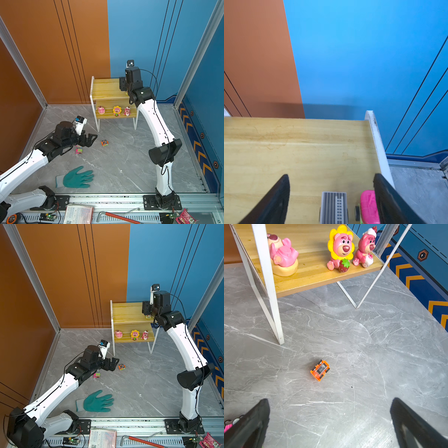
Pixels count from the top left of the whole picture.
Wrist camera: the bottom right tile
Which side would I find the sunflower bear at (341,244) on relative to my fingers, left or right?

Right.

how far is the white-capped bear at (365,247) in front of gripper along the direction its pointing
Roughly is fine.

Approx. 24 centimeters.

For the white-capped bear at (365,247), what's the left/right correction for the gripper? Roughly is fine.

Right: 7 centimeters.

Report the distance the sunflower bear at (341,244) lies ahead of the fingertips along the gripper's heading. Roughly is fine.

Approx. 20 centimeters.

